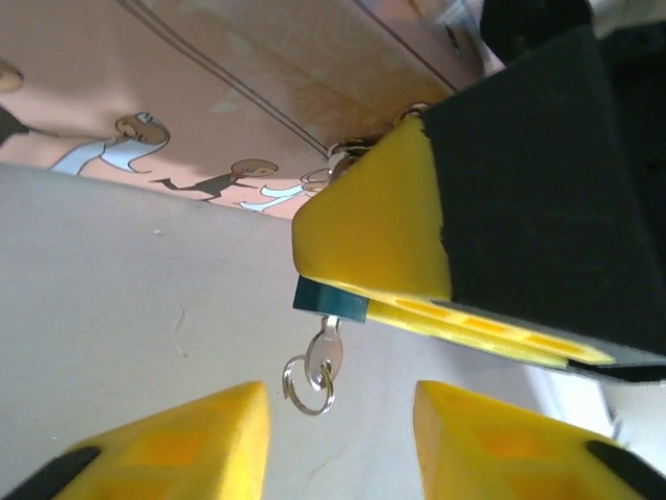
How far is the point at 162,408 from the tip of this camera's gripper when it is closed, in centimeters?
5.2

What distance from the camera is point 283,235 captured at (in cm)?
16.5

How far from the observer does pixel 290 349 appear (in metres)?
0.15

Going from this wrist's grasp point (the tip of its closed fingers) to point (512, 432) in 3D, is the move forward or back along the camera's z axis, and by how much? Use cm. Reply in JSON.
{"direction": "back", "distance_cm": 2.3}

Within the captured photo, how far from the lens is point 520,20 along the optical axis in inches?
5.00

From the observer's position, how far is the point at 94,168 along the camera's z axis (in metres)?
0.11

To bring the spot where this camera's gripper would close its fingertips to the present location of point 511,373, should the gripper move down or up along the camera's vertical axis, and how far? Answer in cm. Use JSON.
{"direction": "down", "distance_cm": 6.1}

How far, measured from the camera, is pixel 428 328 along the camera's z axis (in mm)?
103

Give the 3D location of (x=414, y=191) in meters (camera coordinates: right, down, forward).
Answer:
(0.015, -0.011, 0.074)

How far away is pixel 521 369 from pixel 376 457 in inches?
8.57

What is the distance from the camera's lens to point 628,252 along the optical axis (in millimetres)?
61

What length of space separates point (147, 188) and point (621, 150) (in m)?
0.12

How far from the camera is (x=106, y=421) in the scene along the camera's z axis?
0.10m

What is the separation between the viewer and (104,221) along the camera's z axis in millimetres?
113

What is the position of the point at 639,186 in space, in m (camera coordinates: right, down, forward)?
(0.049, -0.010, 0.065)

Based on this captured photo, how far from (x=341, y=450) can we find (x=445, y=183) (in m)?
0.12

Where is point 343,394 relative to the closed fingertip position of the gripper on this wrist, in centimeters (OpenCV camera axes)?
(0.3, 2.4, 7.3)

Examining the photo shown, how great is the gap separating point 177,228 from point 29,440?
0.07 m

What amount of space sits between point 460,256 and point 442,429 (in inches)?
1.16

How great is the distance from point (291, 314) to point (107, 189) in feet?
0.25

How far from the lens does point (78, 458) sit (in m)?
0.06

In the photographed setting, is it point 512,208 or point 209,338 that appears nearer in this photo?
point 512,208

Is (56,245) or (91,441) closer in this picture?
(91,441)

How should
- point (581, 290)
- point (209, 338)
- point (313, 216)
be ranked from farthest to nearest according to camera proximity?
point (209, 338), point (313, 216), point (581, 290)

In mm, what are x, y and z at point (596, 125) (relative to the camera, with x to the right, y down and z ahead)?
(43, -20, 66)

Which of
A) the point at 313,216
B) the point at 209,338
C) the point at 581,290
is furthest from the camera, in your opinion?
the point at 209,338

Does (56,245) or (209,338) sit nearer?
(56,245)
